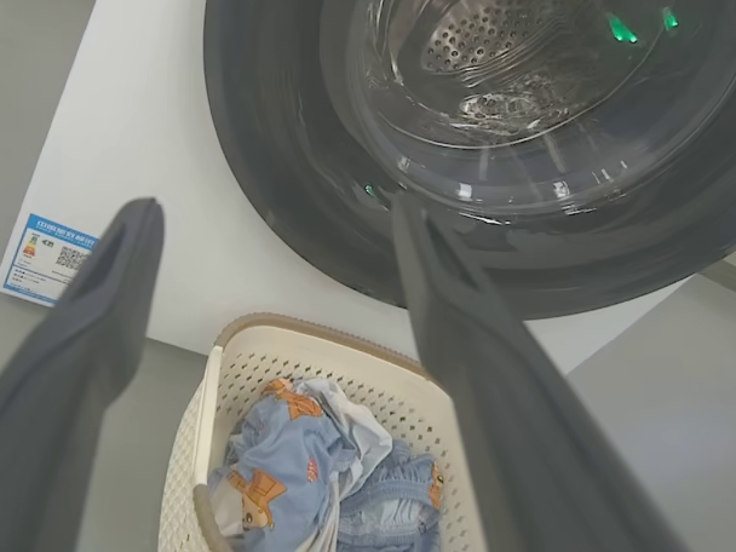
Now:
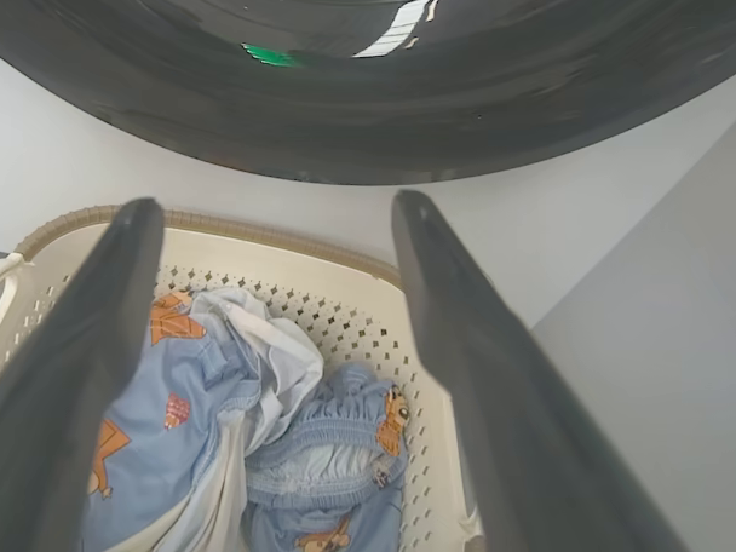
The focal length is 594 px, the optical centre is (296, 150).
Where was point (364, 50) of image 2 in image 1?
[479, 243]
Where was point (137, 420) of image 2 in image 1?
[287, 474]
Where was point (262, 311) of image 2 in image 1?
[346, 399]
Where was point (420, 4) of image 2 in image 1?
[511, 219]
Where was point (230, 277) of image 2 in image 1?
[324, 371]
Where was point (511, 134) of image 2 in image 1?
[551, 303]
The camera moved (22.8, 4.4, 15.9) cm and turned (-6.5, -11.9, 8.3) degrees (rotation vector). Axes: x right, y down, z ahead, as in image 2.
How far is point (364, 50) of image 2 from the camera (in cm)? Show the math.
Match in image 1: (479, 243)
Lens distortion: small
Corrected for the turn = (479, 243) rotated by (6.5, 11.9, -8.3) degrees = (631, 141)
Shift in x = 631 − 364 = 267 px
Pixels from centre = 631 − 296 = 335 px
Depth = (focal length × move right − pixels from centre × move ahead) / shift = (594 × 22.8 − 335 × 15.9) / 267 = (13543.2 − 5326.5) / 267 = 8216.7 / 267 = 30.8 cm
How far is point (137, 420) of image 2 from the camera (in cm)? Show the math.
Match in image 1: (287, 474)
Lens distortion: small
Corrected for the turn = (287, 474) rotated by (6.5, 11.9, -8.3) degrees = (450, 388)
Shift in x = 450 − 137 = 313 px
Pixels from centre = 450 − 296 = 154 px
Depth = (focal length × move right − pixels from centre × move ahead) / shift = (594 × 22.8 − 154 × 15.9) / 313 = (13543.2 − 2448.6) / 313 = 11094.6 / 313 = 35.4 cm
